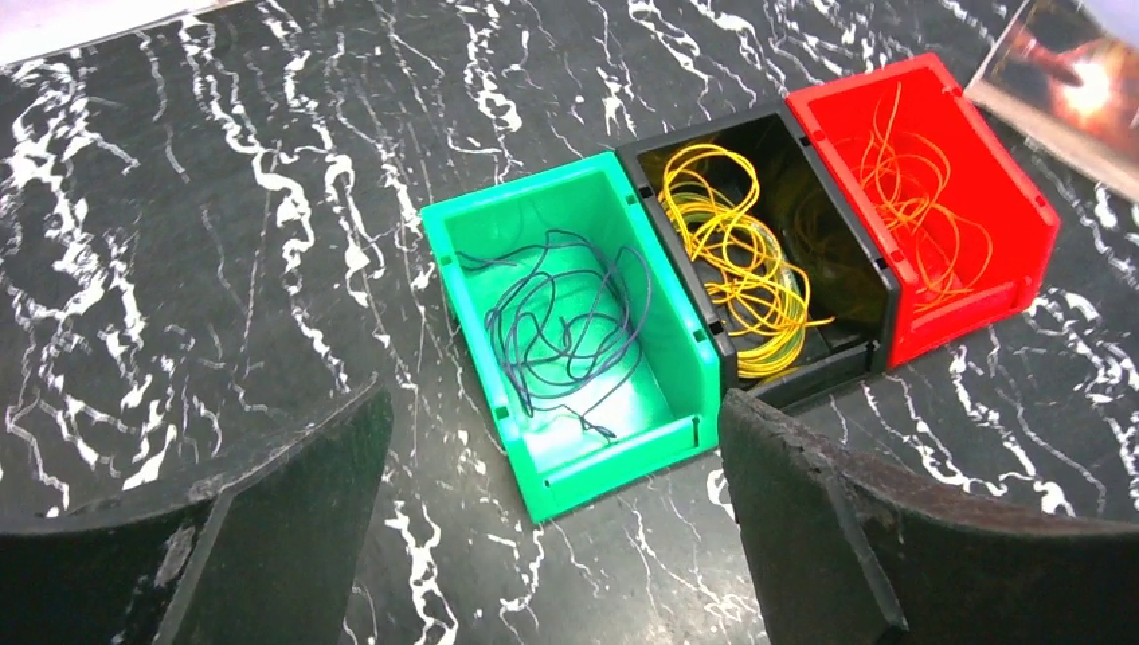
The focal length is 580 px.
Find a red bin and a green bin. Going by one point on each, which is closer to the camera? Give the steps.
Red bin: at (967, 316), depth ≈ 37.1 cm
Green bin: at (605, 470), depth ≈ 32.0 cm
Depths: 32.0 < 37.1
Closer: green bin
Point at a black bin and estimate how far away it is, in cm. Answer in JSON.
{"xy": [821, 378], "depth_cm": 34.9}
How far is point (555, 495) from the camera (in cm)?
31.6
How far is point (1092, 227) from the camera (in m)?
0.447
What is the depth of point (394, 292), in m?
0.390
